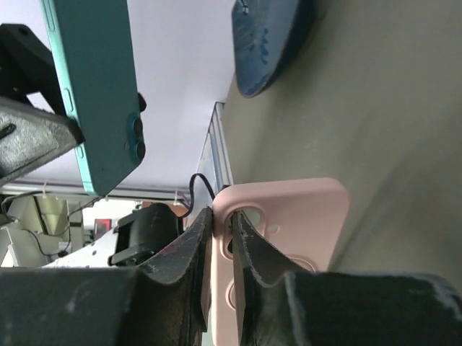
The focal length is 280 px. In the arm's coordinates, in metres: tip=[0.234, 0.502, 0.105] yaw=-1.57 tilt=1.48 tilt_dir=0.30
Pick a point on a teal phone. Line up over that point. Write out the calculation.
Teal phone: at (89, 30)
Where the gripper would land: (360, 224)
Offset right in the picture ≈ 0.011 m (measured in the arm's xy plane; from this camera angle, the point appears left of the landing spot)
Offset up in the picture ≈ 0.091 m
Picture right, in the arm's axes = (cos(yaw), sin(yaw)) = (cos(-1.57), sin(-1.57)) = (0.001, -1.000)
Picture up, in the arm's axes = (-sin(yaw), cos(yaw)) = (1.000, 0.001)
Move = offset right · picture right + offset up · picture up = 0.011 · (0.001, -1.000) + 0.091 · (1.000, 0.001) = (0.091, -0.011) m
New position = tip + move = (0.234, 0.502) + (0.091, -0.011) = (0.325, 0.491) m
Distance to move = √(0.091² + (-0.011)²) = 0.092 m
Already lined up (within 0.02 m)? 0.092 ≥ 0.02, so no
